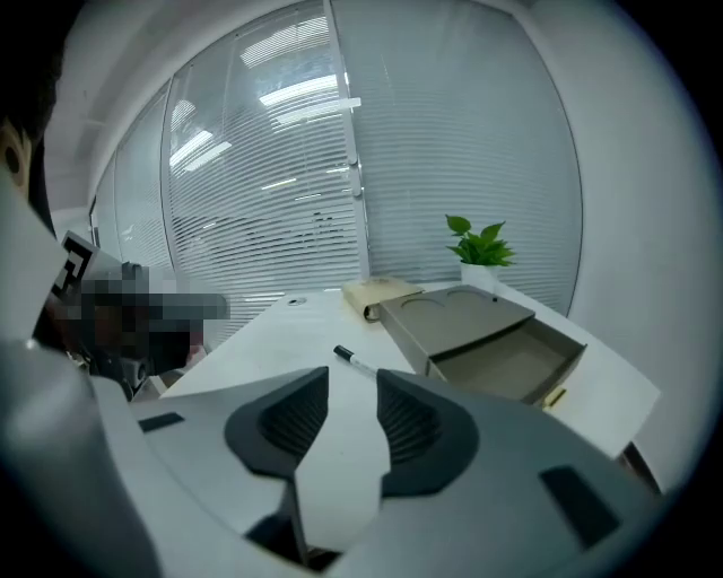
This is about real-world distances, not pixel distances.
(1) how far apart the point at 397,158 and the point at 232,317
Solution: 99.4 centimetres.
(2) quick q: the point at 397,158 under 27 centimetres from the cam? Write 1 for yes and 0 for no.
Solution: 0
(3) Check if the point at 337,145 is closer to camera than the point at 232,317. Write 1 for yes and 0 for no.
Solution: 1
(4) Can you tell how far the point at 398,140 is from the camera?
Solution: 46.8 centimetres.
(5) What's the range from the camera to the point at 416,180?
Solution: 50.8 centimetres.
